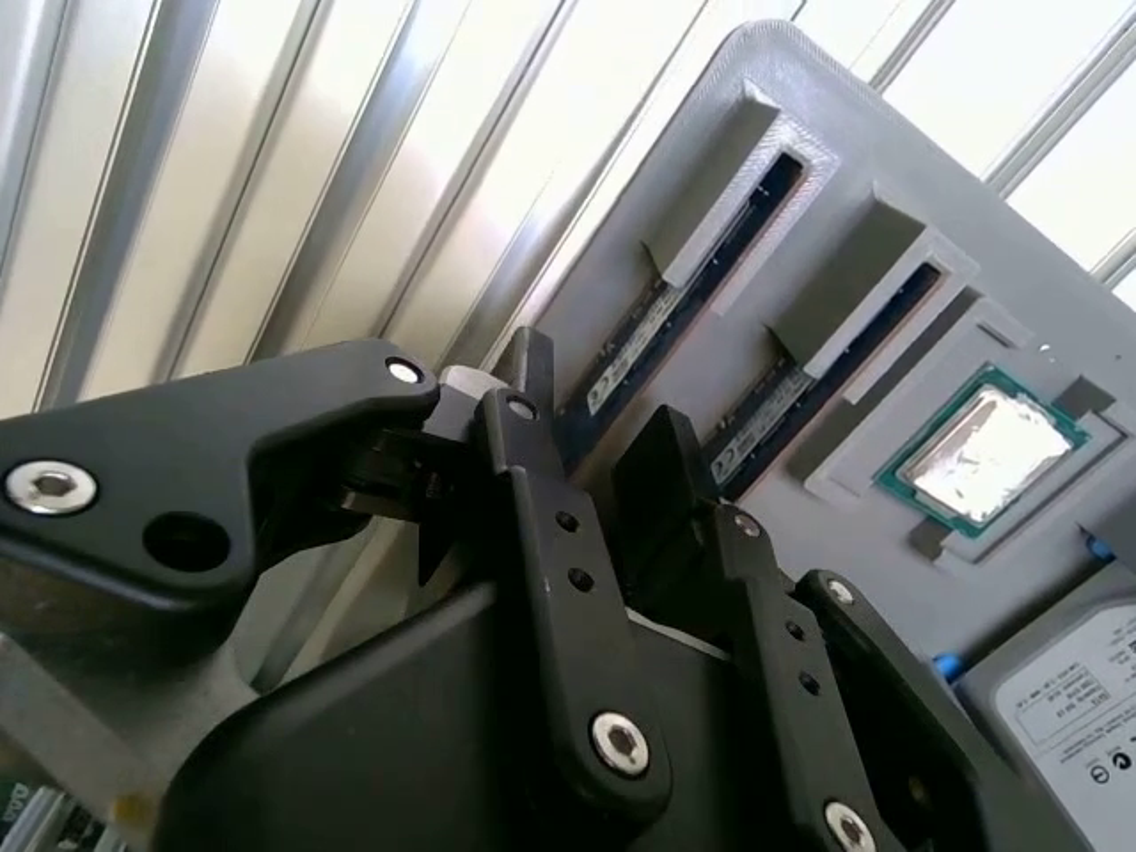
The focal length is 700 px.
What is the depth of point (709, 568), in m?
0.110
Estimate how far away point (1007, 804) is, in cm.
8.2
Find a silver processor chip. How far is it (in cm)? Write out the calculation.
Pixel: (1000, 442)
Opposite edges: (936, 504), (1039, 406)
Size in the image = √((1039 − 936)² + (504 − 406)²) = 142 px
Physical size ≈ 3.2 cm
Depth = focal length × physical size / size in the image = 700 × 3.2 / 142 = 15.8 cm
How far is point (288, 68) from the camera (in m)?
0.139
